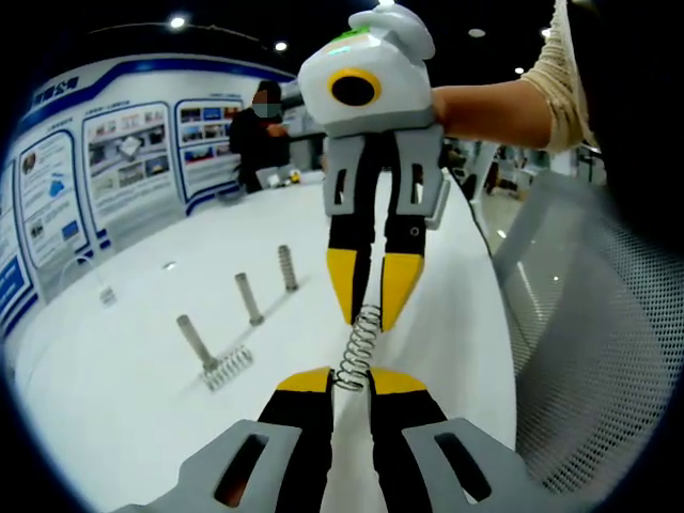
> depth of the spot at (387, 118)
It's about 11.3 cm away.
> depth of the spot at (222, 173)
It's about 213.1 cm away.
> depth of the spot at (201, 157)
It's about 183.1 cm away.
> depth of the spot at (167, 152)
It's about 145.2 cm away.
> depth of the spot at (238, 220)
It's about 65.8 cm away.
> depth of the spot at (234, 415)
It's about 12.8 cm away.
